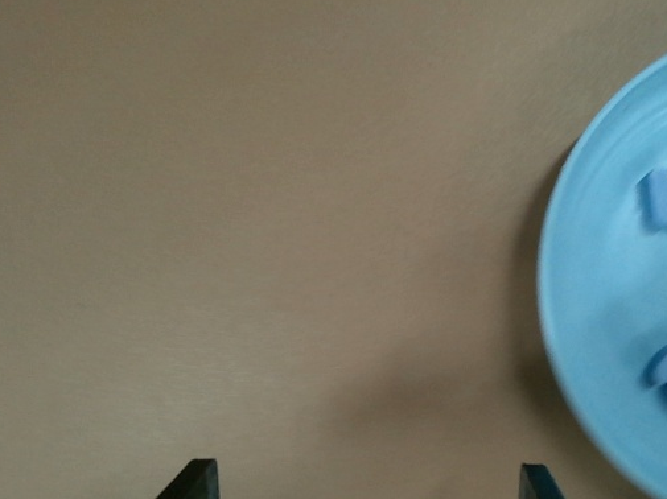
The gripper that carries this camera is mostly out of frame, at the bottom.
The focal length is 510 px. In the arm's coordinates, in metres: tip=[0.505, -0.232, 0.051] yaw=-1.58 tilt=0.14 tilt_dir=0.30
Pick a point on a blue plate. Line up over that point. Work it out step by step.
Blue plate: at (630, 288)
Spot straight below the gripper: (384, 443)
Gap right in the picture ≈ 0.105 m
Gap up in the picture ≈ 0.066 m
Picture right, in the arm's axes = (cos(yaw), sin(yaw)) = (cos(-1.58), sin(-1.58)) = (-0.009, -1.000)
Picture up, in the arm's axes = (-sin(yaw), cos(yaw)) = (1.000, -0.009)
Move = gap right · picture right + gap up · picture up = 0.105 · (-0.009, -1.000) + 0.066 · (1.000, -0.009) = (0.065, -0.106) m
Goal = tip + move = (0.505, -0.232) + (0.065, -0.106) = (0.570, -0.338) m
Length of the move = √(0.065² + (-0.106)²) = 0.124 m
Lined up already (within 0.02 m)? 0.124 ≥ 0.02, so no
